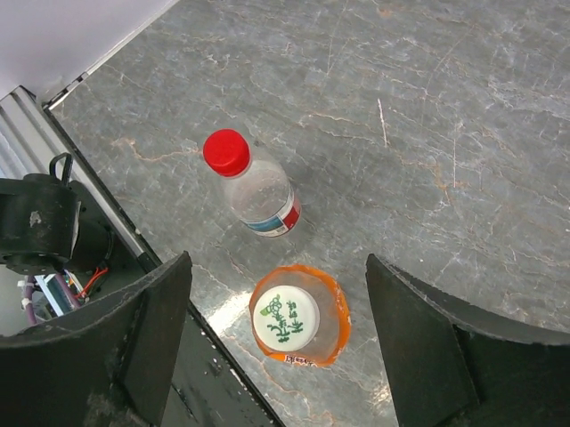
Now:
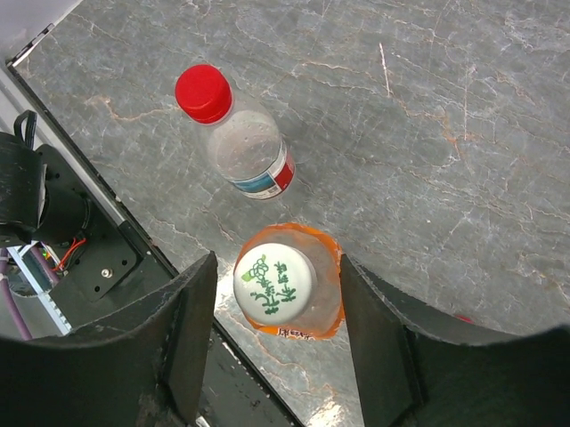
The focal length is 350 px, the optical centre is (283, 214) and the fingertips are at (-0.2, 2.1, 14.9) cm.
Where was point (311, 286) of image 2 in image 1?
[314, 321]
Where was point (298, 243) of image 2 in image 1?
[305, 283]
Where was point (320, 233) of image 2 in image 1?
[322, 274]
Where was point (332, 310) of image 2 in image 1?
[332, 340]
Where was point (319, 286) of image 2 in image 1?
[321, 320]
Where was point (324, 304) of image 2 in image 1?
[325, 335]
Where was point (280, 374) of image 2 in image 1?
[283, 401]
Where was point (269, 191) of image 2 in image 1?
[277, 230]
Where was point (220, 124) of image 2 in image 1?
[239, 176]
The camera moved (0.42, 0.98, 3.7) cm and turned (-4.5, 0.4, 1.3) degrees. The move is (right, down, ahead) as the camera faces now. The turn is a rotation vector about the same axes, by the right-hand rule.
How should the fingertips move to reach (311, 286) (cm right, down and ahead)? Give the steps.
In image 1: (314, 321)
Lens distortion: small
Corrected for the turn = (314, 321) rotated by (4.5, -0.4, -1.3) degrees = (313, 291)
Disparity in y = 291 - 286 = 5 px, too small to triangulate
Depth ~ 12.4 cm
Right of the camera = (x - centre x) * depth / focal length = (311 - 283) * 12.4 / 350 = 1.0 cm
Down from the camera = (y - centre y) * depth / focal length = (286 - 214) * 12.4 / 350 = 2.6 cm
Offset = (right, down, depth) - fingertips = (1.0, 2.6, 12.4) - (-0.2, 2.1, 14.9) = (1.2, 0.5, -2.5) cm
Is that point where the fingertips would close? maybe
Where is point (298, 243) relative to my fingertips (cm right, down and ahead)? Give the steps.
In image 1: (305, 283)
Lens distortion: small, but the parallax is too slight for a reliable depth
Depth ~ 14.4 cm
Right of the camera = (x - centre x) * depth / focal length = (298 - 283) * 14.4 / 350 = 0.6 cm
Down from the camera = (y - centre y) * depth / focal length = (243 - 214) * 14.4 / 350 = 1.2 cm
Offset = (right, down, depth) - fingertips = (0.6, 1.2, 14.4) - (-0.2, 2.1, 14.9) = (0.8, -0.9, -0.5) cm
Is that point where the fingertips would close? yes
